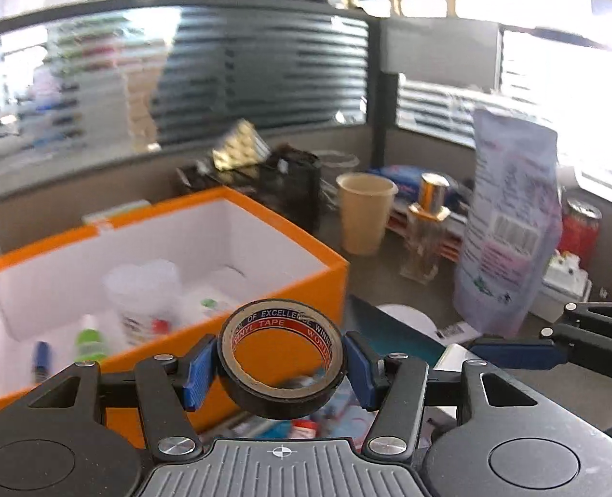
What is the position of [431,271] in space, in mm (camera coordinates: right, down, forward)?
(158, 28, 431)

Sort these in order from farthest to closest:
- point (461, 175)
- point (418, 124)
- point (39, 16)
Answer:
1. point (418, 124)
2. point (461, 175)
3. point (39, 16)

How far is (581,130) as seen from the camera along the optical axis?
1.227 feet

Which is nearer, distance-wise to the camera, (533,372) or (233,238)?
(533,372)

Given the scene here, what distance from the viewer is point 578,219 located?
0.363 m

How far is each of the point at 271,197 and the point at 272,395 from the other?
37.7cm

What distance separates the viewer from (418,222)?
0.398 metres

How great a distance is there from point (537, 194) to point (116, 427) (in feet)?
1.211

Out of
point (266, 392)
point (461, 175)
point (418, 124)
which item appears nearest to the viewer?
point (266, 392)

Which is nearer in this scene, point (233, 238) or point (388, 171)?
point (233, 238)

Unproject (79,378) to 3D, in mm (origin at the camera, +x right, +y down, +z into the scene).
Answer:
(-60, 34, 77)

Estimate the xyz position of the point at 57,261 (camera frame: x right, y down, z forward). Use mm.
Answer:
(-241, 12, 291)

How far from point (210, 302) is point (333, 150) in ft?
1.296

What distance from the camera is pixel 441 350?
31.9 centimetres

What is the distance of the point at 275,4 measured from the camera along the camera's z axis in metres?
0.445

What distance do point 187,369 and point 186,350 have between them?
3.96 inches

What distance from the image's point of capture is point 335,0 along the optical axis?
3.965 meters

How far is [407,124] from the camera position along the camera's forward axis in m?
0.633

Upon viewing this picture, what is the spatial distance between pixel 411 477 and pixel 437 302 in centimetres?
36.6

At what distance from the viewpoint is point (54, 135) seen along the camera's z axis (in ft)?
1.137

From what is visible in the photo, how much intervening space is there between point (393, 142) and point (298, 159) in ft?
0.833

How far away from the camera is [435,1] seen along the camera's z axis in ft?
10.620

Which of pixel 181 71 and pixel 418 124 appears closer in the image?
pixel 181 71
